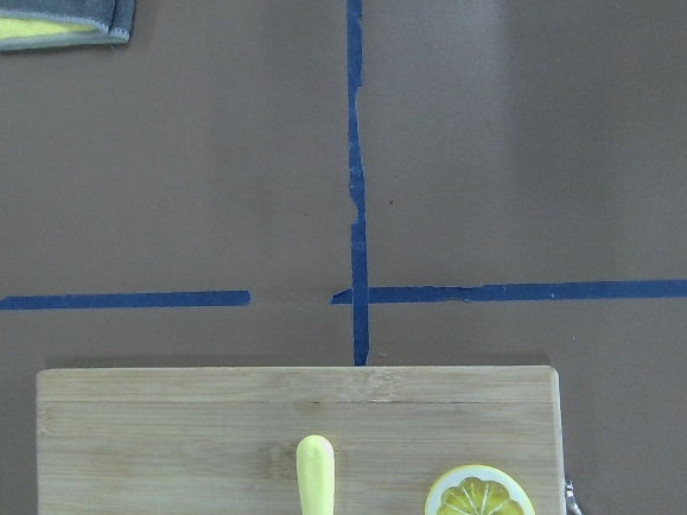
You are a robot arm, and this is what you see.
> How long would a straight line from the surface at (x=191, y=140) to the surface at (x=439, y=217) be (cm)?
17.3 cm
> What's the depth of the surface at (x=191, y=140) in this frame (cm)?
36.8 cm
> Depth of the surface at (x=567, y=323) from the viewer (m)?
0.322 m
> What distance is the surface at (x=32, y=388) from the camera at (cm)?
38.3 cm
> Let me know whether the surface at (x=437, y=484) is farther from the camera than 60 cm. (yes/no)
no
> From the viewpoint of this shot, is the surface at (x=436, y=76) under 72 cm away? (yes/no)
yes
